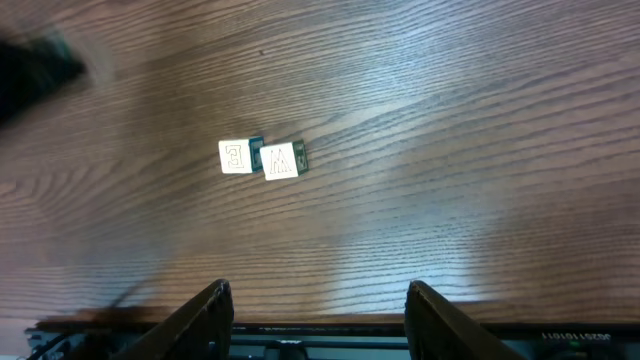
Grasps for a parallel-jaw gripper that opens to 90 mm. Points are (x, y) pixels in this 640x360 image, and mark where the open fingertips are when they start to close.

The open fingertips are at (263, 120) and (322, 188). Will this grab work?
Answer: Yes

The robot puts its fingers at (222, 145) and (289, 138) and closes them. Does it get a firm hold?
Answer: No

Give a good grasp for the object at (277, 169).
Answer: [[261, 122], [314, 194]]

